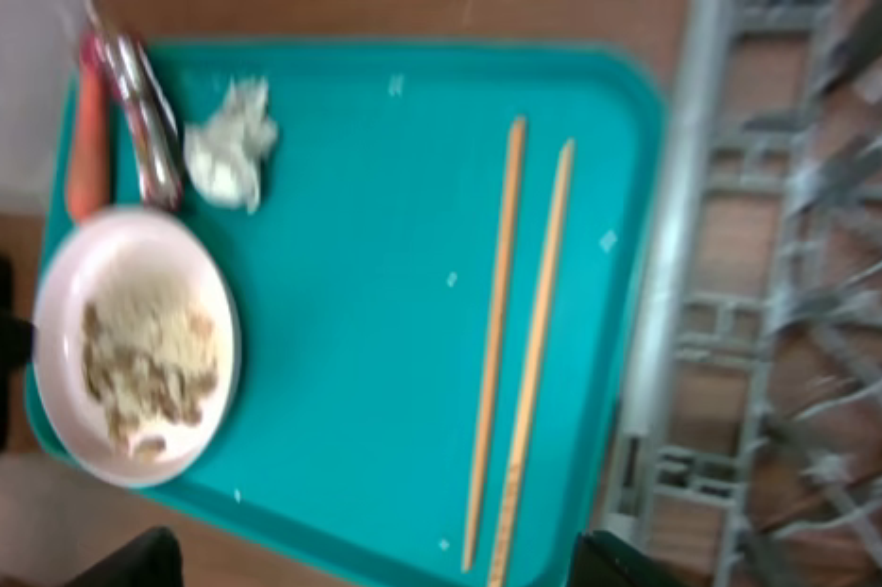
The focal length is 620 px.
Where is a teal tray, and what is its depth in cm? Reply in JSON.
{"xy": [329, 474], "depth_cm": 37.3}
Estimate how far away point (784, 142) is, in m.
0.268
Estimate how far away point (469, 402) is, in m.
0.336
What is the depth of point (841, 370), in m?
0.262
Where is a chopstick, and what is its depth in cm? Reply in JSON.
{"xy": [514, 168], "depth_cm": 32.3}
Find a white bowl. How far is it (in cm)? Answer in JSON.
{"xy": [131, 236], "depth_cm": 42.5}
